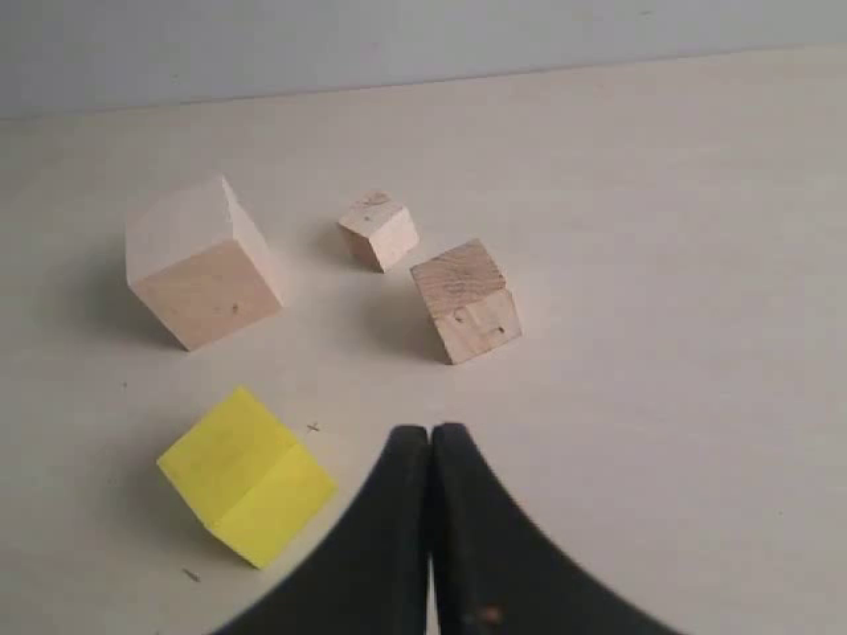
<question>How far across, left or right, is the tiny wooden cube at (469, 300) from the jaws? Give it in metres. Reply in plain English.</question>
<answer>For the fingers to line up with the tiny wooden cube at (469, 300), the hand should shift 0.03m right.</answer>
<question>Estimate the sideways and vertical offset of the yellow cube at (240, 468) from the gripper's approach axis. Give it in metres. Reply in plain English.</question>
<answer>The in-plane displacement from the gripper axis to the yellow cube at (240, 468) amounts to 0.09m left and 0.13m down.</answer>
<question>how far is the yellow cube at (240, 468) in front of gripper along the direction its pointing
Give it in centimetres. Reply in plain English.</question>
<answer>The along-axis distance from the fingertips to the yellow cube at (240, 468) works out to 18cm.</answer>
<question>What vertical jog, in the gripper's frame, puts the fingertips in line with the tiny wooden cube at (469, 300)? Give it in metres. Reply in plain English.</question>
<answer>The TCP, moving up or down in the gripper's frame to center on the tiny wooden cube at (469, 300), needs to go 0.06m down.</answer>
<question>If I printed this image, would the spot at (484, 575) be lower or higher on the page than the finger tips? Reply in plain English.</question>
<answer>In the image, the spot at (484, 575) appears lower than the finger tips.</answer>
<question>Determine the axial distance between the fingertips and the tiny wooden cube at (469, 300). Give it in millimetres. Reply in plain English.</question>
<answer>Measured along the approach axis, the fingertips are short of the tiny wooden cube at (469, 300) by 256mm.</answer>
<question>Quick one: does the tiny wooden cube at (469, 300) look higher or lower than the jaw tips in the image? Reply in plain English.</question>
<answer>In the image, the tiny wooden cube at (469, 300) appears higher than the jaw tips.</answer>
